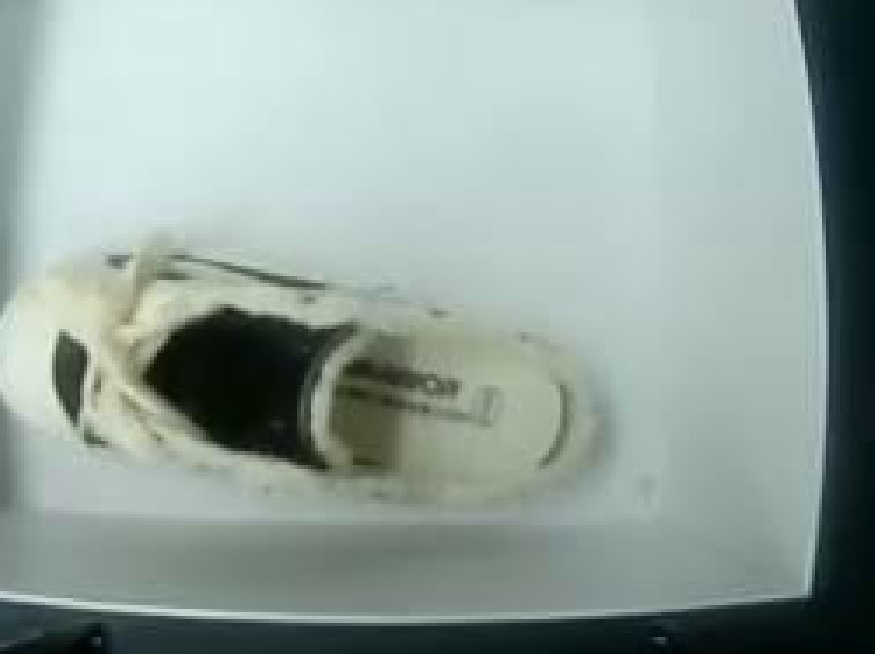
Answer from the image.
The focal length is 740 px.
check: width of the shoe at pixel (155, 354) < 4 centimetres? Reply YES or NO. -> NO
Tell me the distance from the viewpoint to the insole at pixel (435, 407). Reply in plain English. -> It's roughly 31.7 centimetres from the lens.
Identify whichever of the white box at pixel (442, 40) and the shoe at pixel (155, 354) lies farther from the camera. Reply in plain English. -> The white box, I'd say.
